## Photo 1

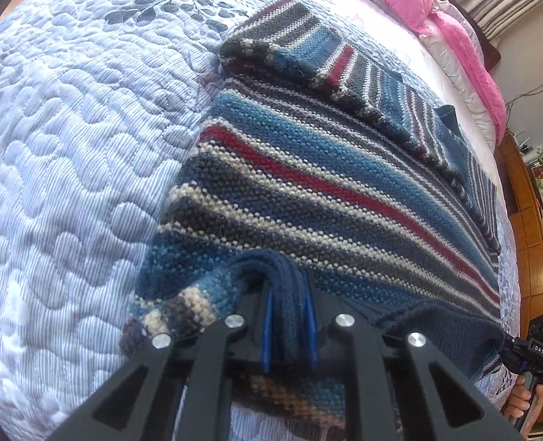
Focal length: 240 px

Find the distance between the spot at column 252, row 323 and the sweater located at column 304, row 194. approx. 0.09 m
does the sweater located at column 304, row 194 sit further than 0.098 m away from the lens yes
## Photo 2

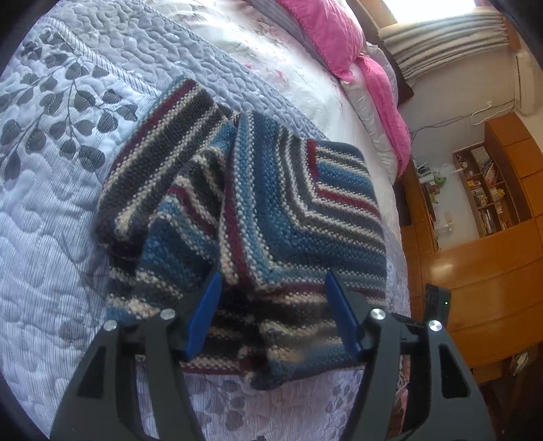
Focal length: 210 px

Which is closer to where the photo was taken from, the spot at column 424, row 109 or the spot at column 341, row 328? the spot at column 341, row 328
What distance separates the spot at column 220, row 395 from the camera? approx. 0.14 m
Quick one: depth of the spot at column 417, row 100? approx. 1.36 m
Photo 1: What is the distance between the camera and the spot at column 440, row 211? approx. 0.21 m
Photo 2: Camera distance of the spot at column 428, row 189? approx. 2.05 m
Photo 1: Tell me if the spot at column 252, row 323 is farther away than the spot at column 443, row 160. no
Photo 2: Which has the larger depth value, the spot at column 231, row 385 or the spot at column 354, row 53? the spot at column 354, row 53
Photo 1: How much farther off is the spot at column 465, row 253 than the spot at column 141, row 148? approx. 0.10 m
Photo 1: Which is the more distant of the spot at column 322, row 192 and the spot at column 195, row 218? the spot at column 322, row 192
